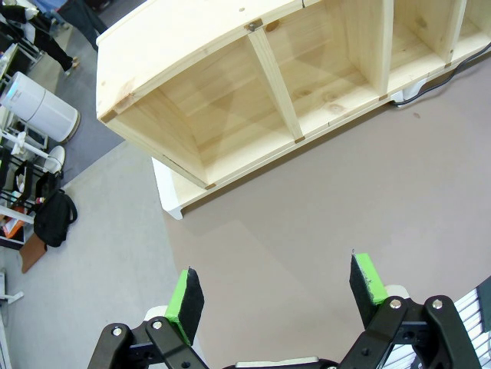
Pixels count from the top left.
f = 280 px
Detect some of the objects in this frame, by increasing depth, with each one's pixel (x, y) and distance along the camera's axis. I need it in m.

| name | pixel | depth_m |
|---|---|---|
| wooden shelf cabinet | [216, 91] | 0.568 |
| black backpack | [52, 220] | 1.893 |
| white air purifier | [42, 110] | 1.968 |
| brown cardboard piece | [34, 247] | 2.037 |

